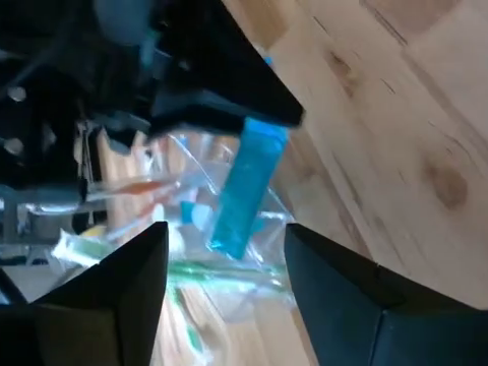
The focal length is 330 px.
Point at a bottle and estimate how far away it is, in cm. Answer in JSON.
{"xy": [246, 188], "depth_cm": 16.0}
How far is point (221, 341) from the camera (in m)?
0.353
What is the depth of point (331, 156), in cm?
27.2
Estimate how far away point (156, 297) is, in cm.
8.7
